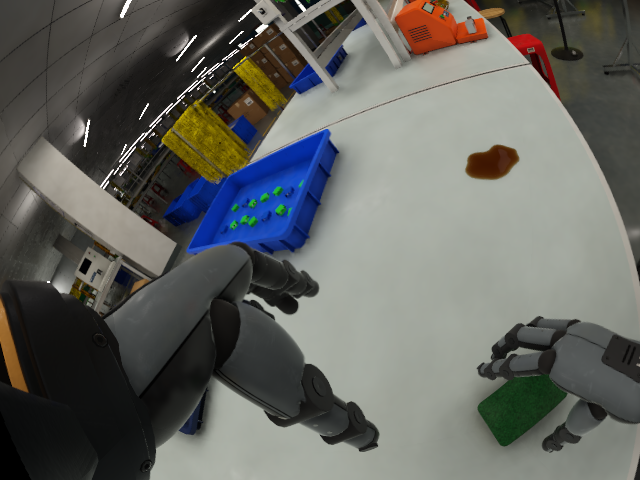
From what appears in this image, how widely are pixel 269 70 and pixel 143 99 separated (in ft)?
14.140

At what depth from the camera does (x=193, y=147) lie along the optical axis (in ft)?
7.231

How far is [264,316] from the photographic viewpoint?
0.090 m

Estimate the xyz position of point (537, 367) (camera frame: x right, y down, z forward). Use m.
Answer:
(0.162, 0.095, 0.138)

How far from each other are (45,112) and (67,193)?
3.550 ft

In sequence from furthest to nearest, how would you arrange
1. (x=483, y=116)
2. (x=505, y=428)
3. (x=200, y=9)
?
(x=200, y=9), (x=483, y=116), (x=505, y=428)

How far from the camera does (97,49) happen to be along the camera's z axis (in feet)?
5.924

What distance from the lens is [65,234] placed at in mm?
8222

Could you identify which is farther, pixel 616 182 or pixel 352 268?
pixel 616 182

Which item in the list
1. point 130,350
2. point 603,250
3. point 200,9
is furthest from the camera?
point 200,9

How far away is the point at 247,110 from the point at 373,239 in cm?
538.1

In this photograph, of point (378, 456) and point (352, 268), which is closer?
point (378, 456)

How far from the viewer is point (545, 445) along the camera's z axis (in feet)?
0.443

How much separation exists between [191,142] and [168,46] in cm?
441.8

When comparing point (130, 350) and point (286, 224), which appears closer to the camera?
point (130, 350)

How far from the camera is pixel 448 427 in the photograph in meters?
0.251

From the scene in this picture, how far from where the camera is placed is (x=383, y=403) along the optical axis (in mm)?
321

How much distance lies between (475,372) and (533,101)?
58.4cm

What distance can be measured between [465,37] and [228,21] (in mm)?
9299

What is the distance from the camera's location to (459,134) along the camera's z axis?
51.5 cm

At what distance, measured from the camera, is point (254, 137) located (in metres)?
4.485

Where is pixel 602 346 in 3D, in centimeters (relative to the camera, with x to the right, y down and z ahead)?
(19.9, 7.5, 10.3)

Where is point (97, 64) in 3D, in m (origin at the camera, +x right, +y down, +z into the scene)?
(-2.887, -2.277, 2.102)
